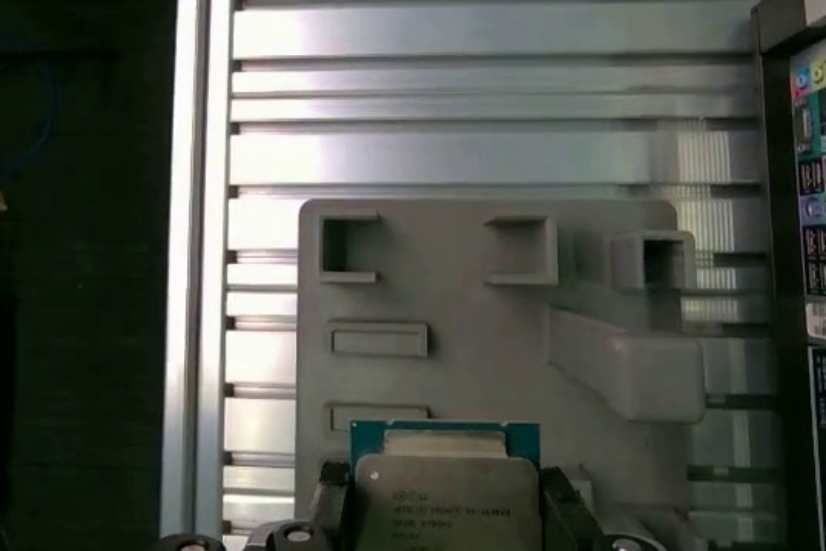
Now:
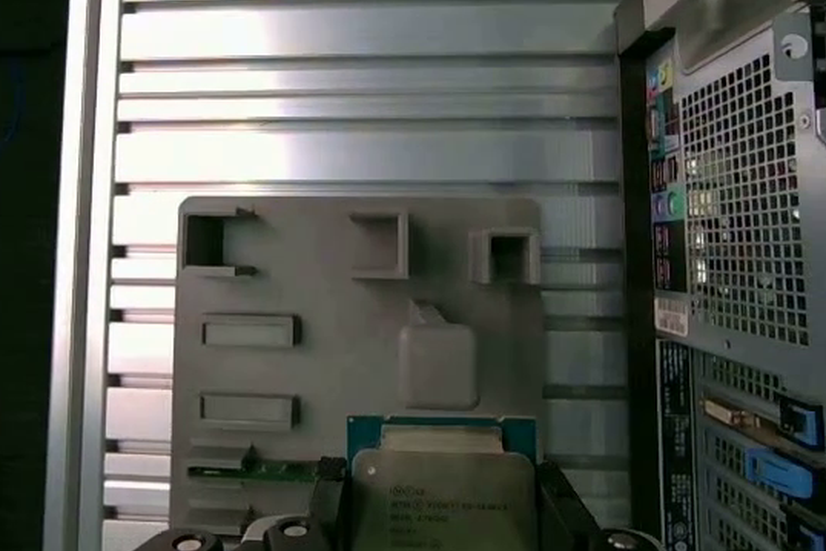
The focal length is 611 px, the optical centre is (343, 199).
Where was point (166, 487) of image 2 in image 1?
[290, 501]
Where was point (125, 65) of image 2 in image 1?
[236, 64]
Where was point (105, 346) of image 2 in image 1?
[222, 355]
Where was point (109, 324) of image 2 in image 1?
[226, 332]
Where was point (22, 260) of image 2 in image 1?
[57, 264]
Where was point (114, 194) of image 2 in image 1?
[228, 197]
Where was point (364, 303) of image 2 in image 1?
[496, 309]
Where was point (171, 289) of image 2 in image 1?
[290, 295]
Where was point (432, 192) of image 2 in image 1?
[562, 195]
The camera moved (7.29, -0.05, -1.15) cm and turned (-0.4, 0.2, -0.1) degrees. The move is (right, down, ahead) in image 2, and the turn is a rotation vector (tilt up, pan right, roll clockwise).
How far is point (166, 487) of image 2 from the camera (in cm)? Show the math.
Match in image 1: (290, 501)
Lens distortion: small
Without the rotation = (290, 501) rotated by (0.4, -0.2, 0.1) degrees = (288, 496)
Disparity in x = 288 - 166 = 122 px
Pixels from centre = 288 - 343 = -55 px
Depth = (focal length * move right - pixels from centre * move ahead) / disparity = (611 * 7.29 - (-55) * (-1.15)) / 122 = (4454.19 - 63.25) / 122 = 4390.94 / 122 = 36.0 cm
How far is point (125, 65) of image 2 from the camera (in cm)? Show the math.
Match in image 1: (236, 64)
Lens distortion: small
Without the rotation = (236, 64) rotated by (0.4, -0.2, 0.1) degrees = (234, 59)
Disparity in x = 234 - 125 = 109 px
Pixels from centre = 234 - 343 = -109 px
Depth = (focal length * move right - pixels from centre * move ahead) / disparity = (611 * 7.29 - (-109) * (-1.15)) / 109 = (4454.19 - 125.35) / 109 = 4328.84 / 109 = 39.7 cm
